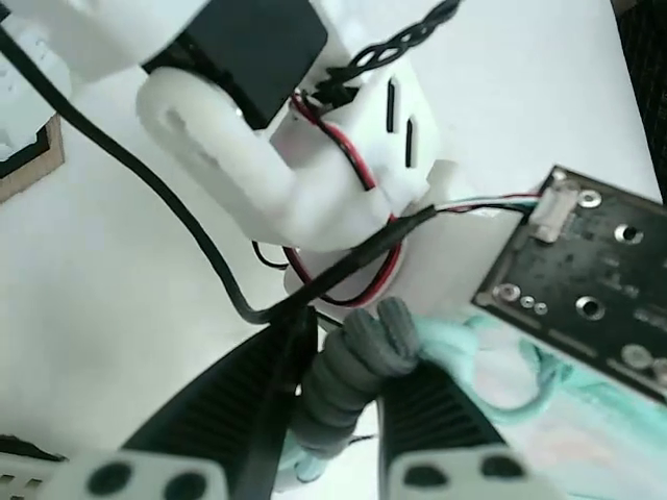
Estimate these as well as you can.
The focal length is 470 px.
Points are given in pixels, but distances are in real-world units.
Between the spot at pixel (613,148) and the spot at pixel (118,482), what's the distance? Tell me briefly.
About 17.6 inches apart.
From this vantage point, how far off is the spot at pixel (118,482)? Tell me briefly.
2.8 inches, roughly.
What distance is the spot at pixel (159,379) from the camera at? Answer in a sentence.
The spot at pixel (159,379) sits about 11.0 inches away.
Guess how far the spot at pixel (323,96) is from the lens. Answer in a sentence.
The depth is 6.8 inches.
